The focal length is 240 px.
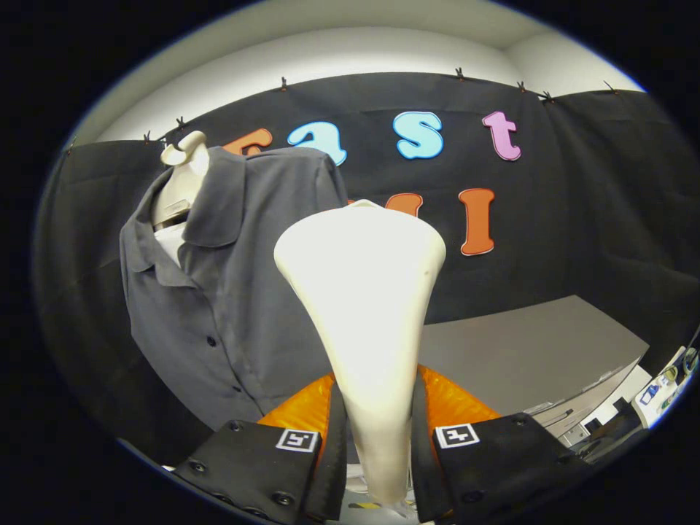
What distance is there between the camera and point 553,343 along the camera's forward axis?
1.040 ft

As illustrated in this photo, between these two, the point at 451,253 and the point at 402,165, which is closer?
the point at 402,165

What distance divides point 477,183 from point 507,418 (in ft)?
3.325

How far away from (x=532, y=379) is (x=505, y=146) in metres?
1.039

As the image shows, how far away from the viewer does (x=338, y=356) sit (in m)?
0.112

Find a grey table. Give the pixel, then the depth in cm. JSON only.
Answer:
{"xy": [531, 351], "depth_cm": 32.1}

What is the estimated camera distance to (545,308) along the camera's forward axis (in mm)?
447

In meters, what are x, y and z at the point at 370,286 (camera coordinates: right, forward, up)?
(0.009, 0.111, -0.013)

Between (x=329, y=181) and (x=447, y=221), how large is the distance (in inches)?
30.13

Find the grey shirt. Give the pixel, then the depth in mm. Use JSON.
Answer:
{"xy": [232, 291], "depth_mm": 258}

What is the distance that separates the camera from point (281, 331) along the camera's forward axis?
0.264 meters

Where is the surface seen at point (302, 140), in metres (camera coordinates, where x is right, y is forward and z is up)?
(-0.197, 0.797, 0.537)

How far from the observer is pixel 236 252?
25.1 centimetres

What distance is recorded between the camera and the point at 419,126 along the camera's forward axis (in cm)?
77.1

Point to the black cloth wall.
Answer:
(598, 218)

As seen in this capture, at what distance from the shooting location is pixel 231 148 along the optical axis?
2.632 ft

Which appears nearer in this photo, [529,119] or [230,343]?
[230,343]

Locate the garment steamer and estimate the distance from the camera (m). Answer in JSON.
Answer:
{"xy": [363, 291], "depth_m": 0.111}

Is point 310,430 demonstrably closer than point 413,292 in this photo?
Yes

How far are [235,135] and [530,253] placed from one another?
1.468 meters

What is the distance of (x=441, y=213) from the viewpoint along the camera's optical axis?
0.886 m

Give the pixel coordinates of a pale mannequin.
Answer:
(181,182)
